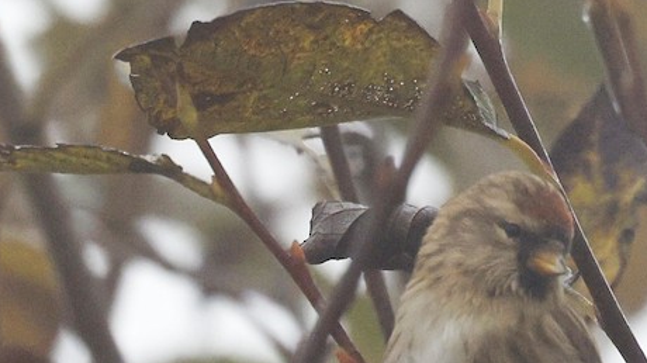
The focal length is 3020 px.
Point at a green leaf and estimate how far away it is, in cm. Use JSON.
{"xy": [293, 73], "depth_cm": 67.6}
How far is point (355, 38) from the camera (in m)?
0.675
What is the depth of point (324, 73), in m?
0.677
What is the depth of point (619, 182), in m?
0.793
